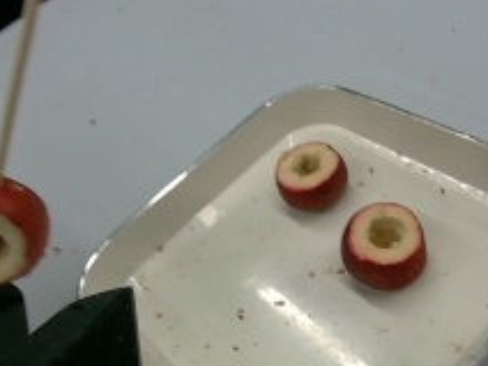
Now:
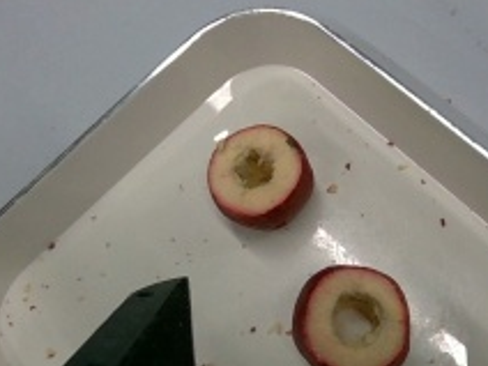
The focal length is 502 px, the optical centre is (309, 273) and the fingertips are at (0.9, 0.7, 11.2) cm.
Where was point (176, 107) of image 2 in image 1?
[248, 155]
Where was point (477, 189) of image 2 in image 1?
[462, 164]
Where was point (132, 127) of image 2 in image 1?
[220, 166]
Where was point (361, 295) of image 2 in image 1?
[387, 219]
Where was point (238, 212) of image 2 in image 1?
[297, 190]
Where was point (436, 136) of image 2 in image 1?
[428, 135]
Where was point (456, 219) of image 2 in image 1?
[452, 188]
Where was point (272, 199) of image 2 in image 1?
[320, 177]
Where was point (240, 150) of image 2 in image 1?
[296, 157]
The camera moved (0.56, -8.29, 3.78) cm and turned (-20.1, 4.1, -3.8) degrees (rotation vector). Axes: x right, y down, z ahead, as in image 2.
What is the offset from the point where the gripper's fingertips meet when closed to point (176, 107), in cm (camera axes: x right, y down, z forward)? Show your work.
Match in image 1: (248, 155)
Lens distortion: small
Corrected for the turn = (248, 155) rotated by (20.1, -4.1, 3.8) degrees = (213, -66)
Disparity in y = -66 − 107 = -173 px
Pixels from centre = -66 − 273 = -339 px
Depth = (focal length × move down − pixels from centre × move ahead) ÷ disparity = (502 × (-8.29) − (-339) × 3.78) ÷ (-173) = (-4161.58 − (-1281.42)) ÷ (-173) = -2880.16 ÷ (-173) = 16.6 cm
Right of the camera = (x − centre x) × depth ÷ focal length = (176 − 309) × 16.6 ÷ 502 = -4.4 cm
Down from the camera = (y − centre y) × depth ÷ focal length = (107 − 273) × 16.6 ÷ 502 = -5.5 cm
From the fingertips = (right, down, depth) − fingertips = (-4.4, -5.5, 16.6) − (0.9, 0.7, 11.2) = (-5.3, -6.2, 5.4) cm
Between the fingers? no
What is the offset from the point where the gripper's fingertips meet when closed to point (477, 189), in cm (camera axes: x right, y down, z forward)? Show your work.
Match in image 1: (462, 164)
Lens distortion: small
Corrected for the turn = (462, 164) rotated by (20.1, -4.1, 3.8) degrees = (457, -28)
Disparity in y = -28 − 189 = -217 px
Pixels from centre = -28 − 273 = -301 px
Depth = (focal length × move down − pixels from centre × move ahead) ÷ disparity = (502 × (-8.29) − (-301) × 3.78) ÷ (-217) = (-4161.58 − (-1137.78)) ÷ (-217) = -3023.8 ÷ (-217) = 13.9 cm
Right of the camera = (x − centre x) × depth ÷ focal length = (477 − 309) × 13.9 ÷ 502 = 4.7 cm
Down from the camera = (y − centre y) × depth ÷ focal length = (189 − 273) × 13.9 ÷ 502 = -2.3 cm
From the fingertips = (right, down, depth) − fingertips = (4.7, -2.3, 13.9) − (0.9, 0.7, 11.2) = (3.8, -3.0, 2.7) cm
Between the fingers? no
